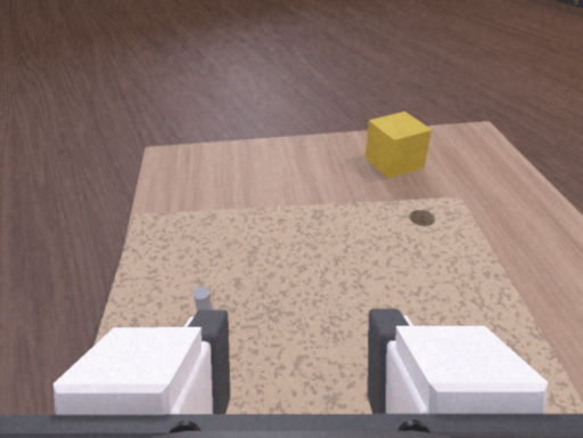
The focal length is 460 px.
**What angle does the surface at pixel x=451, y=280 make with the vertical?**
90 degrees

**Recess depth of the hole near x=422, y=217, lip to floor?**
0.8cm

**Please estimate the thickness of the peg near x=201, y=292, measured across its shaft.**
0.6cm

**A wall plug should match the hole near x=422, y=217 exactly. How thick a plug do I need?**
1.3cm

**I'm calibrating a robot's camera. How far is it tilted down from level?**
39 degrees

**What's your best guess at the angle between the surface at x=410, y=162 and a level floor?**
90 degrees

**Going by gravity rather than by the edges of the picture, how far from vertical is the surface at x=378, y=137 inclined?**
1 degree

